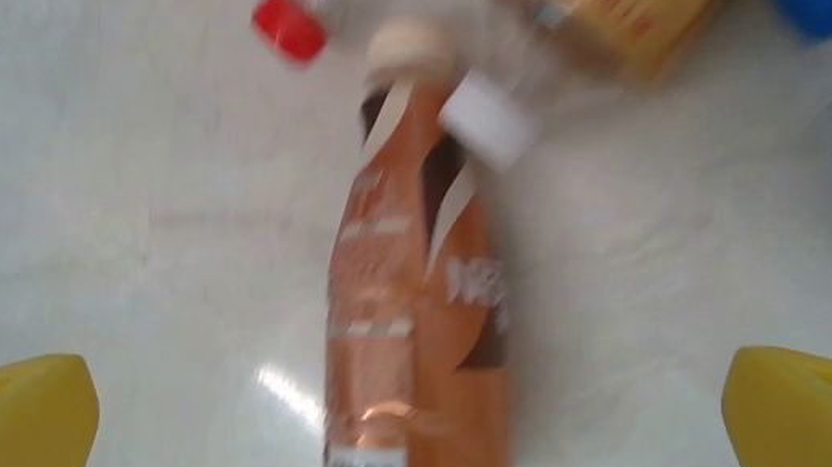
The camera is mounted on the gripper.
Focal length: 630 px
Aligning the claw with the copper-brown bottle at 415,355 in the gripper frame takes 3 millimeters to the right and 57 millimeters down.
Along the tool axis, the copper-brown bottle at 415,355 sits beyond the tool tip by 64 millimeters.
